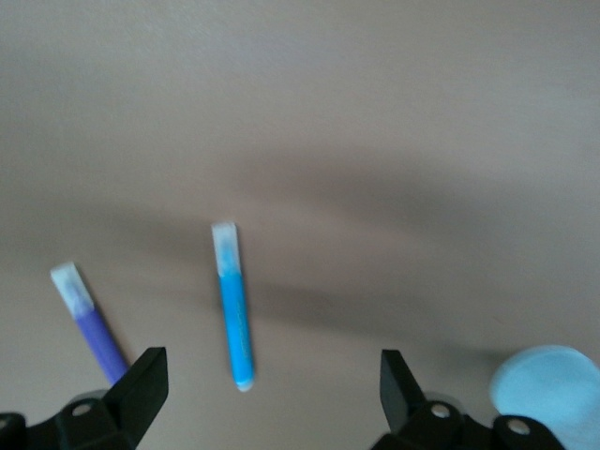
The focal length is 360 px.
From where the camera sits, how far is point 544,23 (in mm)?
204

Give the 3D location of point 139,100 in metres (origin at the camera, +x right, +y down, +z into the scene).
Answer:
(-0.099, -0.076, 0.218)

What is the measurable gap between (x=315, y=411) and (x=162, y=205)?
0.21 m

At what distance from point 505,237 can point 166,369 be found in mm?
225

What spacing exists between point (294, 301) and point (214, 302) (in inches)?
2.33

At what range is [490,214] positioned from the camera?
0.24 metres

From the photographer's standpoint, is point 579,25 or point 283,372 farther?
point 283,372

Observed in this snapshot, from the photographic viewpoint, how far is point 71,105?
21.9cm

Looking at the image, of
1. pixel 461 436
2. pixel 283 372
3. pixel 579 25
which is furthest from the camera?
pixel 283 372

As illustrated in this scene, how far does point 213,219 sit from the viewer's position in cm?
24.4

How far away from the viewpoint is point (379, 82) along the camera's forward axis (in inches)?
8.44

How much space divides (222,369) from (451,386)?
0.18 metres

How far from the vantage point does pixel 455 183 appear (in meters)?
0.23

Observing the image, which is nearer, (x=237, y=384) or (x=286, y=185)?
(x=286, y=185)

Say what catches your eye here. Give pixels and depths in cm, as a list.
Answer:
- blue marker (236, 325): 26.4 cm

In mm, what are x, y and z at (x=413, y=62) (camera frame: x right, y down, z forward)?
(65, -96, 211)

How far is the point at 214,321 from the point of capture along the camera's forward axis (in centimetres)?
27.1

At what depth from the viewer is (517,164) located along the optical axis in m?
0.23
